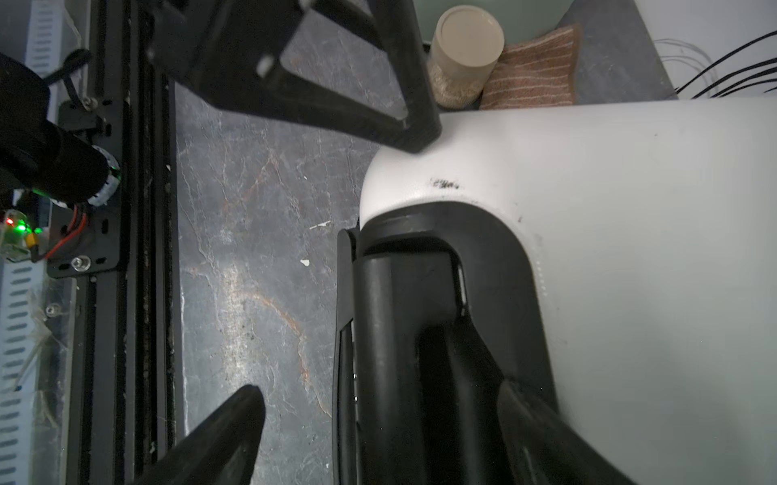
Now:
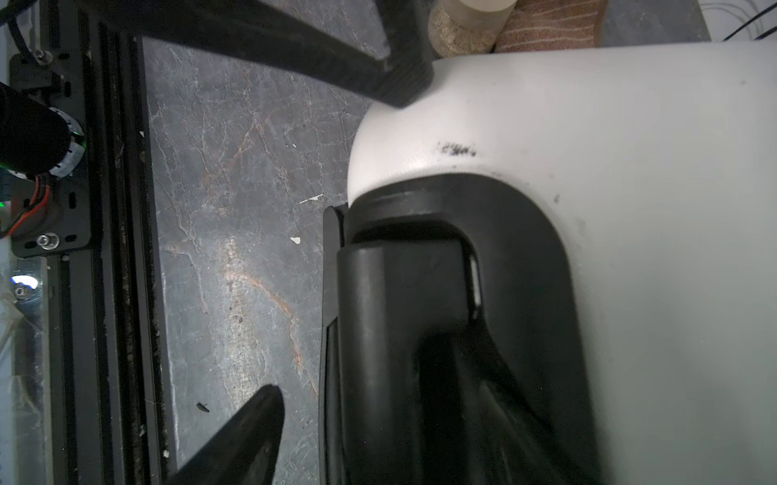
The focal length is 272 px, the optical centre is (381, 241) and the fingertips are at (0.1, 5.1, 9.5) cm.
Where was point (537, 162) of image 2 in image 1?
[506, 193]
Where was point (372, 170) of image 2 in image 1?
[381, 199]
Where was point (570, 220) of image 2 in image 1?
[530, 235]
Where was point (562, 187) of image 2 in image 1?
[524, 211]
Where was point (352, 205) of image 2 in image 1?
[364, 226]
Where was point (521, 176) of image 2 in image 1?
[493, 203]
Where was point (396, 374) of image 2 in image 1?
[401, 356]
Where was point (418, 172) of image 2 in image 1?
[416, 200]
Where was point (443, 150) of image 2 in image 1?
[434, 184]
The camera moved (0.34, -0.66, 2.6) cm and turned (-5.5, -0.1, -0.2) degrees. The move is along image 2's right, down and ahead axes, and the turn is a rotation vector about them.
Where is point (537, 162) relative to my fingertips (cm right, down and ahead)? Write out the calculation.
In image 1: (506, 193)
Lens distortion: small
With the camera's turn undone = (506, 193) rotated by (5.5, 0.1, 0.2) degrees = (510, 166)
Parallax in x = 510 − 537 = -27 px
Pixels from centre = 510 − 381 = 129 px
Depth = (focal length × move right − pixels from centre × move ahead) / parallax = (272 × 0.34 − 129 × 2.6) / (-27) = (92.48 − 335.4) / (-27) = -242.92 / (-27) = 9.0 cm
Right of the camera ≈ 5.2 cm
Down from the camera ≈ -2.4 cm
Offset = (right, down, depth) − fingertips = (5.2, -2.4, 9.0) − (0.1, 5.1, 9.5) = (5.1, -7.5, -0.5) cm
Between the fingers? no
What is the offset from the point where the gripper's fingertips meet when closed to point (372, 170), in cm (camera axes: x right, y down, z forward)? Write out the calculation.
In image 1: (381, 199)
Lens distortion: small
With the camera's turn undone = (381, 199) rotated by (5.5, 0.1, 0.2) degrees = (382, 172)
Parallax in x = 382 − 372 = 10 px
Pixels from centre = 382 − 381 = 1 px
Depth = (focal length × move right − pixels from centre × move ahead) / parallax = (272 × 0.34 − 1 × 2.6) / 10 = (92.48 − 2.6) / 10 = 89.88 / 10 = 9.0 cm
Right of the camera = (x − centre x) × depth / focal length = (372 − 381) × 9.0 / 272 = -0.3 cm
Down from the camera = (y − centre y) × depth / focal length = (170 − 241) × 9.0 / 272 = -2.3 cm
Offset = (right, down, depth) − fingertips = (-0.3, -2.3, 9.0) − (0.1, 5.1, 9.5) = (-0.4, -7.4, -0.5) cm
Between the fingers? no
